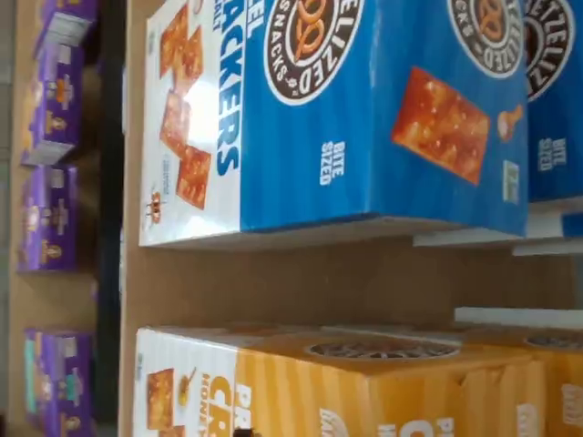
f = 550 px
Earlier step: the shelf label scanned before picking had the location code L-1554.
[request] Estimate depth: the blue box located at (364, 119). Measure in mm. Just the number.
[reply] 160
[request] Estimate the true distance between the blue box located at (364, 119) and pixel (117, 82). Measure in mm. Just the number.
[reply] 251
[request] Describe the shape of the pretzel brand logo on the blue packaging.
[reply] Round, like a circular badge
[request] Tell me the depth offset from pixel (198, 387) to pixel (159, 330). Measure in mm. Just the number.
[reply] 59
[request] Tell me the distance from the viewpoint to pixel (150, 39). Measure in mm. Just the number.
[reply] 335
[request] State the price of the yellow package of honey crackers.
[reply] I can't tell its price, because no price for it can be seen in the photo.
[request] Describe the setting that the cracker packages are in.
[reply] They are stacked on what look like store shelves with brown cardboard behind or beside them.
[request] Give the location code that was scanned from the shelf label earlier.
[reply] The location code scanned earlier was L-1554.
